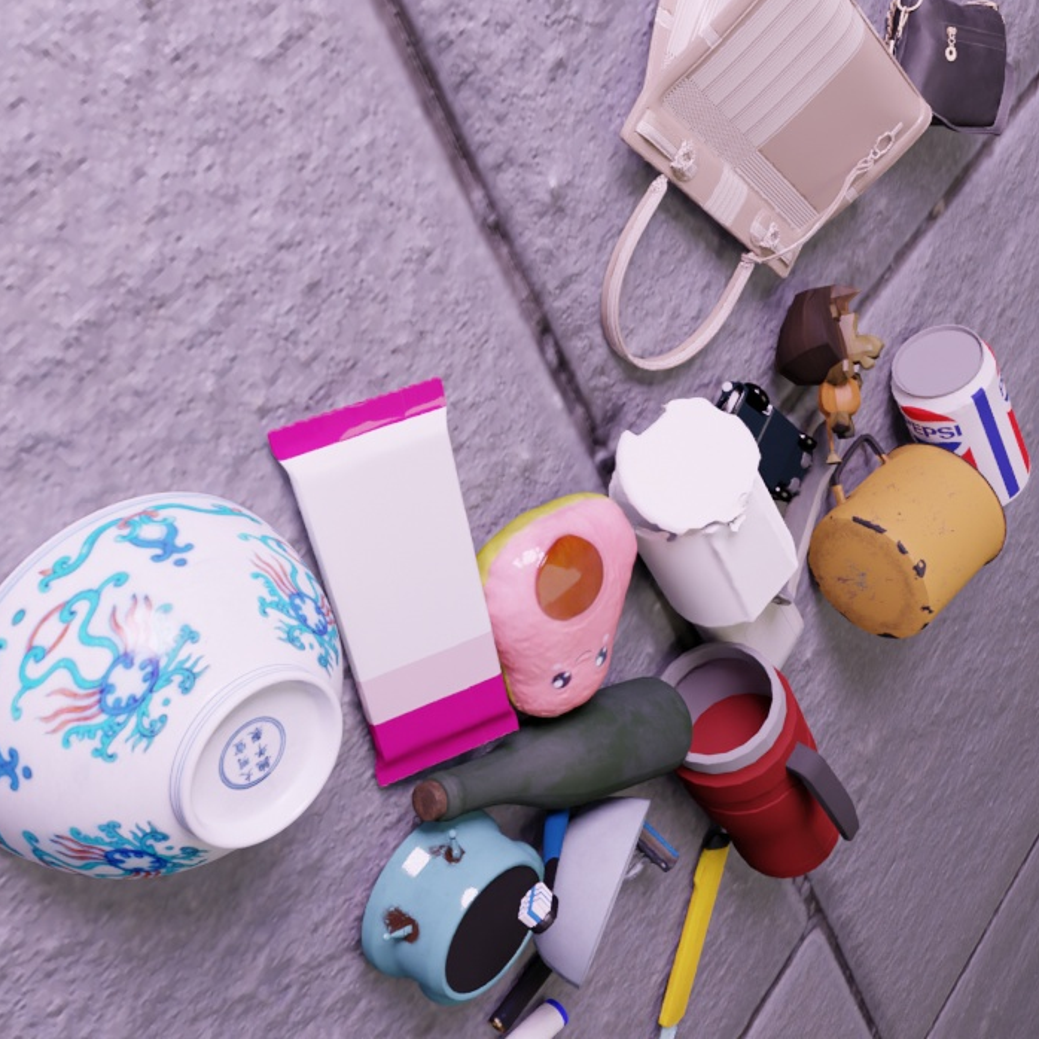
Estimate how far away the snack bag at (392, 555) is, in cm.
57.7
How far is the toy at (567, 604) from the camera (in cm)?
65.1
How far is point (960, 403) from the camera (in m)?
0.903
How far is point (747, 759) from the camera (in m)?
0.802
